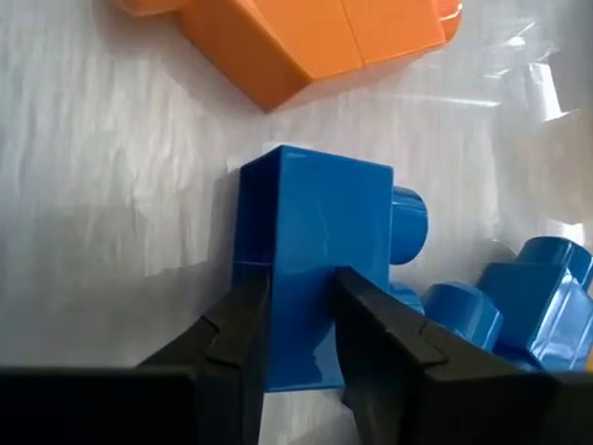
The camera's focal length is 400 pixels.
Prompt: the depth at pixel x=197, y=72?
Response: 4.8 inches

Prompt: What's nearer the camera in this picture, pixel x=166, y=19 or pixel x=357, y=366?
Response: pixel x=357, y=366

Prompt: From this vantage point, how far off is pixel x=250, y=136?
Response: 5.1 inches

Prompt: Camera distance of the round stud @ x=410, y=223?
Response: 5.0 inches

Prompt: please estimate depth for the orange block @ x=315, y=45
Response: 4.2 inches

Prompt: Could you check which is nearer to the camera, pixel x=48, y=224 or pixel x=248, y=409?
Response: pixel x=248, y=409

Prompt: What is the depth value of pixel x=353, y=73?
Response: 4.7 inches

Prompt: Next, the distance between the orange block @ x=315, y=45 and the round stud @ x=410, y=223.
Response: 2.3 inches

